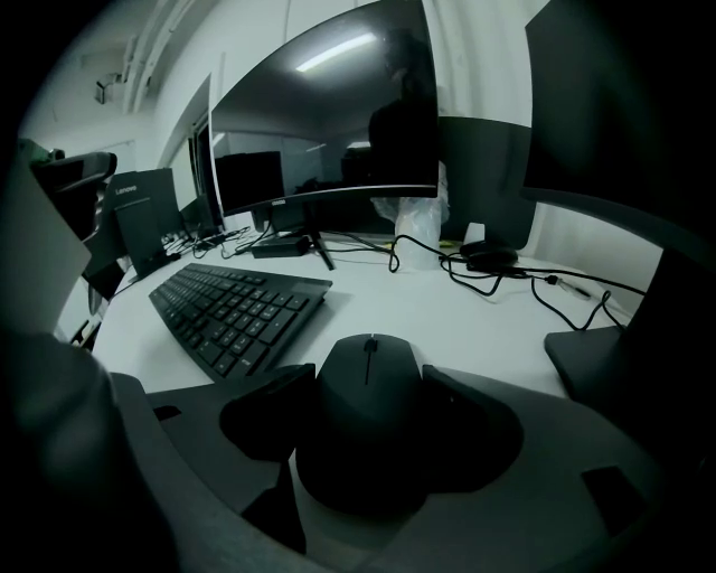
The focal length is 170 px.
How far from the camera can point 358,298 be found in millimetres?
197

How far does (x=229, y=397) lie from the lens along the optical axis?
0.135 feet

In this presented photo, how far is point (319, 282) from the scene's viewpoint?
0.181m

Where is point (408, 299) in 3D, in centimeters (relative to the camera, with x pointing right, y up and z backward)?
(5.1, -1.7, -19.0)

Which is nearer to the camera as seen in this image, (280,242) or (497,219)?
(497,219)

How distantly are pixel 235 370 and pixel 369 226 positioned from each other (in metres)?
0.376

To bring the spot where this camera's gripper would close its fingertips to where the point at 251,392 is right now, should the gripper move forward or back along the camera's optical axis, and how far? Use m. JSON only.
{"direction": "back", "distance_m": 0.058}

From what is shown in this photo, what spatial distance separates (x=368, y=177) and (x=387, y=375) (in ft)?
0.831

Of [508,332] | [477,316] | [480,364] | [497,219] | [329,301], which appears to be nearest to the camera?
[480,364]

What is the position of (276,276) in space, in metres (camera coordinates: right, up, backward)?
(-0.109, 0.010, -0.196)

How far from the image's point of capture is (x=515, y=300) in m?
0.168

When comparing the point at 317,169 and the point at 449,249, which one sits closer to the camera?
the point at 317,169

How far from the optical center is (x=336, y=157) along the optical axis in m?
0.229

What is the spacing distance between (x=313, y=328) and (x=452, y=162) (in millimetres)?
350

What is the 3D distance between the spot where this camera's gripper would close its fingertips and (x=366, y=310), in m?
0.076

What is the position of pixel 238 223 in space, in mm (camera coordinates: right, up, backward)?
(-671, 328, -751)

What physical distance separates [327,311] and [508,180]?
0.369 m

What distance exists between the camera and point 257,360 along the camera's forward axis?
0.105 meters

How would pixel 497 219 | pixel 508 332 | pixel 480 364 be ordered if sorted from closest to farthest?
pixel 480 364 → pixel 508 332 → pixel 497 219

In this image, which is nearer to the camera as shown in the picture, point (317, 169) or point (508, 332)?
point (508, 332)

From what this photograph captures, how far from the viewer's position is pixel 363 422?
0.063 m

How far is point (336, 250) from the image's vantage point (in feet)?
1.123

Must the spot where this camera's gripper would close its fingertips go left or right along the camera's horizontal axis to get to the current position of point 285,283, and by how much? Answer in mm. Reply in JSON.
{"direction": "left", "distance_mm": 83}

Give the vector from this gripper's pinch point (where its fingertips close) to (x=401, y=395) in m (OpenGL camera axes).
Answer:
(0.025, -0.004, 0.030)

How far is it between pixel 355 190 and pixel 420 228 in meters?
0.117

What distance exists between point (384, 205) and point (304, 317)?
252 mm

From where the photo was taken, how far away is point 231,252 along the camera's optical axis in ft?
1.379
